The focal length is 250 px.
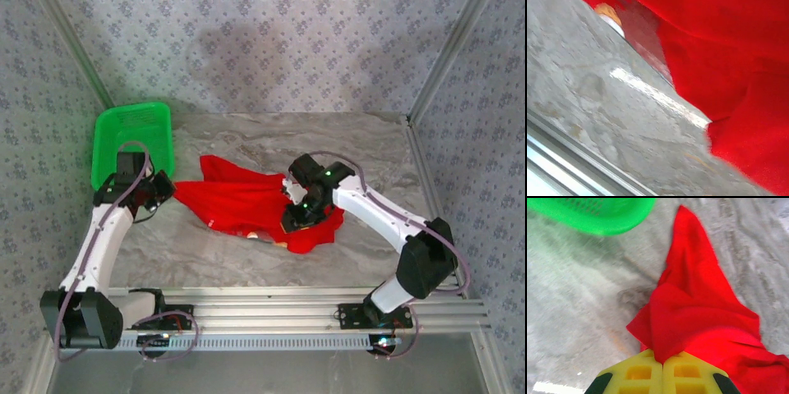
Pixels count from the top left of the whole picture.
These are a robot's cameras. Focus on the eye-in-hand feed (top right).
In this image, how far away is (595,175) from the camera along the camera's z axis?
290mm

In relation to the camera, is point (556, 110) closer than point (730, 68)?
No

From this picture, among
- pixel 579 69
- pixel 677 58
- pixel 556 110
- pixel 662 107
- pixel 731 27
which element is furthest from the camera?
pixel 556 110

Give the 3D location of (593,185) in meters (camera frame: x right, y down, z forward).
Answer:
(-0.080, 0.108, 0.296)

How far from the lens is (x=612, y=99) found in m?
0.248

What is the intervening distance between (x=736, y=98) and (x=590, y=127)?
16.0 centimetres

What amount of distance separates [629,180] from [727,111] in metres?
0.139

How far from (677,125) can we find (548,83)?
15.6 centimetres

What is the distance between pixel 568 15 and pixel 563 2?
1.2cm

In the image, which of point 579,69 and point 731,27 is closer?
point 731,27

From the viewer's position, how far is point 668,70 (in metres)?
0.214

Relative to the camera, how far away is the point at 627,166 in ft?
0.867

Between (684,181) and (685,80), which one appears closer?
(685,80)

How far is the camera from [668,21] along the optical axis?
19.8 centimetres

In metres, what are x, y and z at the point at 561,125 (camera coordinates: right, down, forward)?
(-0.114, 0.033, 0.289)

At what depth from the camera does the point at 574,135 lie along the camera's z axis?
0.933 ft

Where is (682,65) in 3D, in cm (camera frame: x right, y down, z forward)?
(2.0, -2.7, 20.4)

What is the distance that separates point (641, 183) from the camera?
263 millimetres

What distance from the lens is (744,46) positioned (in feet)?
0.589

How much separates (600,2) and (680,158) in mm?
159

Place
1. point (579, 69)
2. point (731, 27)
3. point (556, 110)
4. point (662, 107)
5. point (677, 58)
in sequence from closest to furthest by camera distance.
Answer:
point (731, 27), point (677, 58), point (662, 107), point (579, 69), point (556, 110)

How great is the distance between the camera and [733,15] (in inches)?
6.95

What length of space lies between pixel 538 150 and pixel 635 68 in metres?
0.191
